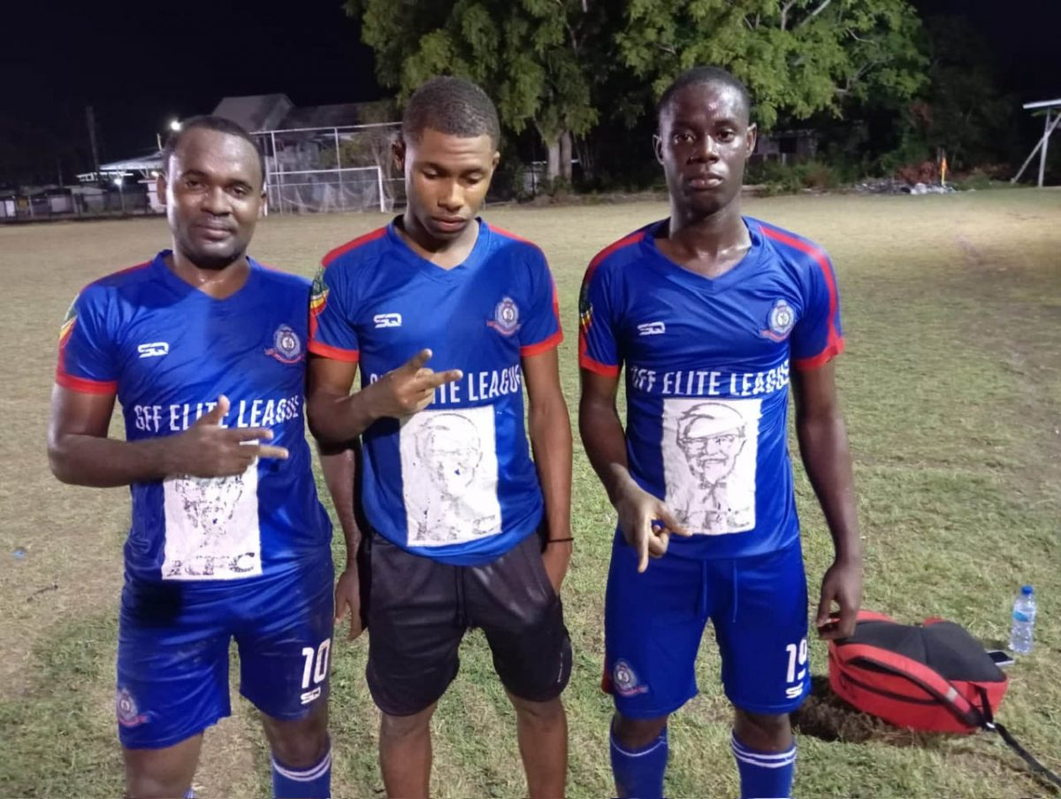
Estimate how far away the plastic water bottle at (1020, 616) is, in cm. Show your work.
Edge pixels: (1027, 585), (1020, 655)
Physical size ~ 29.0 cm
Size in the image = sqrt((1027 - 1020)**2 + (655 - 585)**2) = 70 px
Focal length ~ 870 px
Distance from the camera = focal length * physical size / size in the image = 870 * 29.0 / 70 = 360.4 cm
